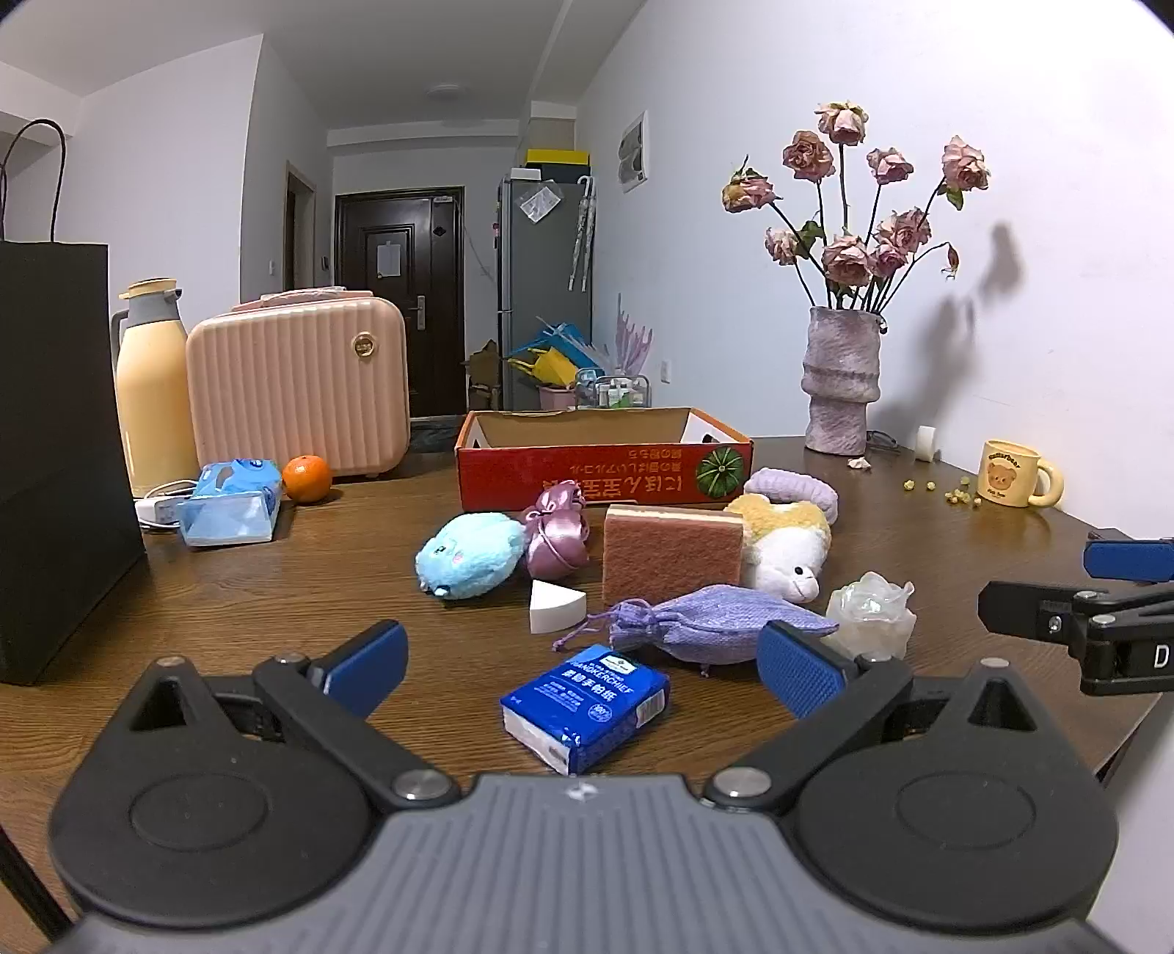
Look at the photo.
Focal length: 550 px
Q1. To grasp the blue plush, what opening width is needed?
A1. 3.3 inches

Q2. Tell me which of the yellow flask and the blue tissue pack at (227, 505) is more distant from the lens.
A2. the yellow flask

